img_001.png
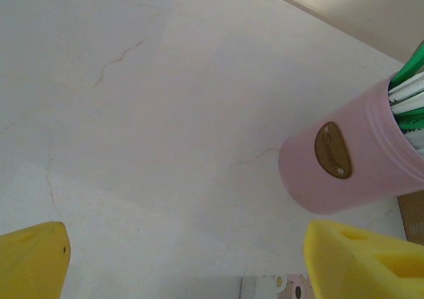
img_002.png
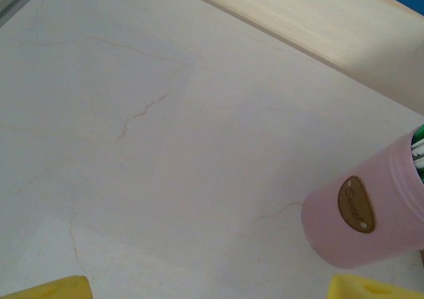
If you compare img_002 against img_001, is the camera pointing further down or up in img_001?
down
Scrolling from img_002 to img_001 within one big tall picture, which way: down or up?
down
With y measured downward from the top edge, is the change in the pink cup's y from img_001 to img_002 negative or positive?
positive
